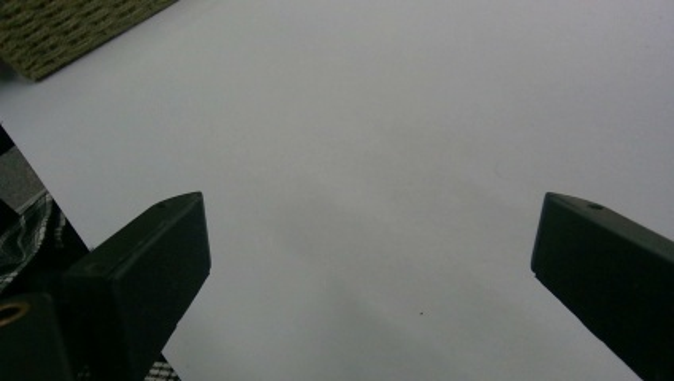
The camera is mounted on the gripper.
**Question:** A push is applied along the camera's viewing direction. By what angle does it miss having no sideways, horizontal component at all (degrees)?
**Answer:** 32 degrees.

